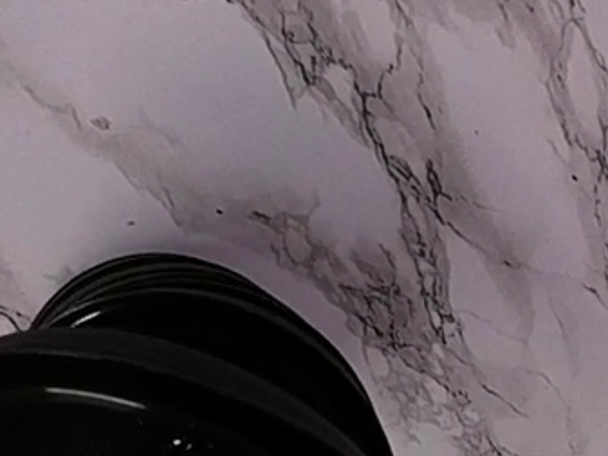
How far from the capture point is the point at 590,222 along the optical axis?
261 millimetres

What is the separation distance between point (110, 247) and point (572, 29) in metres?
0.215

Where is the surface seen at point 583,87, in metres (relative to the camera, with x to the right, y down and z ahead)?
(0.125, -0.064, 0.257)

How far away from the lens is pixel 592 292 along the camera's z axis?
26.3cm

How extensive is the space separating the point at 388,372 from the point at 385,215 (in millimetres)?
60

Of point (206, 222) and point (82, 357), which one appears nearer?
point (82, 357)

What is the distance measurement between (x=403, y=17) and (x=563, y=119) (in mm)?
88

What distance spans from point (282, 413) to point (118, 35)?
0.513ft

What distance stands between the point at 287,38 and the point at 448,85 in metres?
0.067

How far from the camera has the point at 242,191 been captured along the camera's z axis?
0.687 ft

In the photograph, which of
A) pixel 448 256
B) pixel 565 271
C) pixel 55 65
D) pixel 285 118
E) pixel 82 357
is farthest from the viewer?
pixel 565 271

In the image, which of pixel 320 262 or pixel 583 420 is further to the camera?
pixel 583 420

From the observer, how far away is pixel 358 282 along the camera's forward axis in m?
0.225

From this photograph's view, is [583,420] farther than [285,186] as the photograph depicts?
Yes

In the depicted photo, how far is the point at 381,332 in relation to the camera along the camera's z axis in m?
0.229

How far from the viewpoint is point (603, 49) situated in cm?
26.0

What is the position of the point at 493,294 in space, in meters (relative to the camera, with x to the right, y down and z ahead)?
(0.077, 0.027, 0.245)

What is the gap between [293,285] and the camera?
0.217m

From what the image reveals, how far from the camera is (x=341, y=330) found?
0.734ft

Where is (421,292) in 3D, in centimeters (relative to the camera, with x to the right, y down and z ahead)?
(4.5, 2.5, 23.3)

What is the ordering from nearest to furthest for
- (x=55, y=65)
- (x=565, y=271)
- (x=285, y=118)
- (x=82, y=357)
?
(x=82, y=357) → (x=55, y=65) → (x=285, y=118) → (x=565, y=271)

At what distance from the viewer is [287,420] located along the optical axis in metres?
0.076
